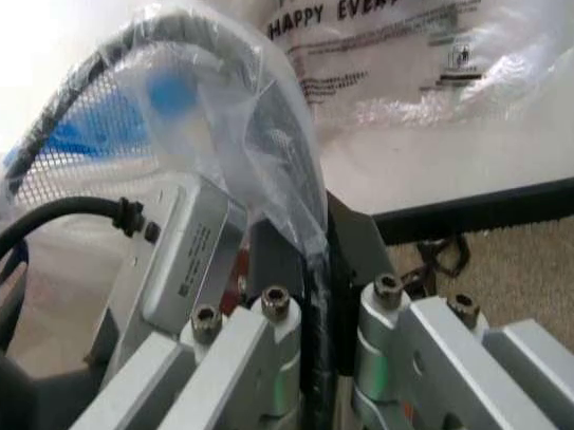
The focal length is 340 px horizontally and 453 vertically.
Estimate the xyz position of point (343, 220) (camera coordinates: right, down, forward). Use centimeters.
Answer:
(1.8, 0.1, 11.2)

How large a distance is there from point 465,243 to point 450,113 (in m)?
0.205

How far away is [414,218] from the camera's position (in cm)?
51.7

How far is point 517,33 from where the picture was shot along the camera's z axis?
0.977 ft

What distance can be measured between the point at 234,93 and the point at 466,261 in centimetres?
46.5

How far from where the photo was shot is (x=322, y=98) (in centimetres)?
41.4

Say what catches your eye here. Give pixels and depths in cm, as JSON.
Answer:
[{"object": "bag", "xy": [205, 90], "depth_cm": 12.8}]

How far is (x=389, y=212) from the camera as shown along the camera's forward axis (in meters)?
0.528

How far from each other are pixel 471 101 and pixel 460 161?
13.9cm

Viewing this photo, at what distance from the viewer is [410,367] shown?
0.081 m

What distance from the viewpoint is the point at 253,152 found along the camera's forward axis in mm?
114

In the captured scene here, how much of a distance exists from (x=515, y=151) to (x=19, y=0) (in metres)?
0.664

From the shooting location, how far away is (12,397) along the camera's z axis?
0.096 metres

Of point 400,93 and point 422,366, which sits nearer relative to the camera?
point 422,366

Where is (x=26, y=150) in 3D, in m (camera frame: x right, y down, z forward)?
(-0.148, -0.027, 0.184)

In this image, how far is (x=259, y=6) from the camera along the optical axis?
1.190 ft

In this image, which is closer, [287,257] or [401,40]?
[287,257]

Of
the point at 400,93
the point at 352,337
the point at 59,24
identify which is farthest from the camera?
the point at 59,24
